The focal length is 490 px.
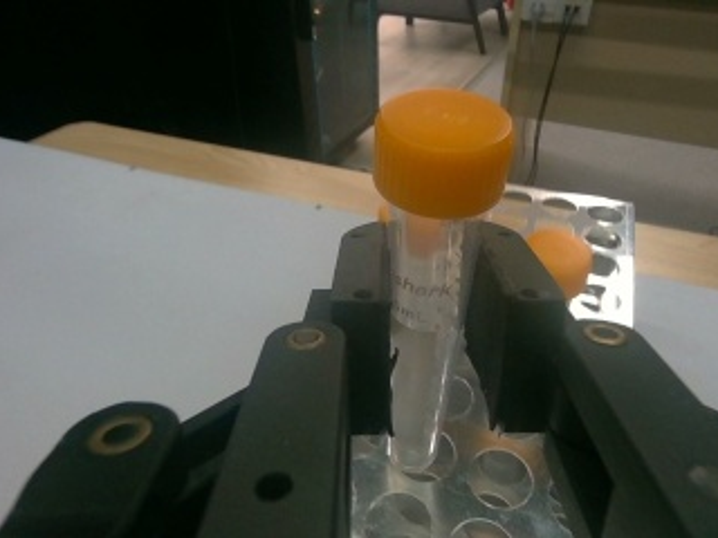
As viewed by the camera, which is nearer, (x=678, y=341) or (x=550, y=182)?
(x=678, y=341)

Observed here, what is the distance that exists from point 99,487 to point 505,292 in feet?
0.188

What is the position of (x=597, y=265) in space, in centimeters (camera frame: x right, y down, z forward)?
(10.9, -0.2, 21.6)

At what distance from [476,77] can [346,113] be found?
1.336 m

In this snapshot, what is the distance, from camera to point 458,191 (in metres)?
0.065

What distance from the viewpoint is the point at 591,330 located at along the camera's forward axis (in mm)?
72

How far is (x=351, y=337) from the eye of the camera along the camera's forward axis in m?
0.077

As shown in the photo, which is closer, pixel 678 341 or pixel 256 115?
pixel 678 341

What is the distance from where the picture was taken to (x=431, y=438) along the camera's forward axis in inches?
4.78

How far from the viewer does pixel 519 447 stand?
0.490ft

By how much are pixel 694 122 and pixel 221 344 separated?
54.97 inches

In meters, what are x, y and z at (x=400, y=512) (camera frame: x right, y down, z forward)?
(0.012, 0.069, 0.137)

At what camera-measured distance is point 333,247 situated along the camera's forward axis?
363mm

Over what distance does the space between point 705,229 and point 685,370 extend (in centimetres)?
159.1

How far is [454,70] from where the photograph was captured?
2935 mm

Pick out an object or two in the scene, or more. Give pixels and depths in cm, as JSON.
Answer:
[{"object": "held tube", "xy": [434, 279], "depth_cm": 7.8}, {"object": "metal rack", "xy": [479, 471], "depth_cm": 14.4}]

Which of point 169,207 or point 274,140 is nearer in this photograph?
point 169,207

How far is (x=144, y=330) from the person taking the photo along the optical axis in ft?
1.002
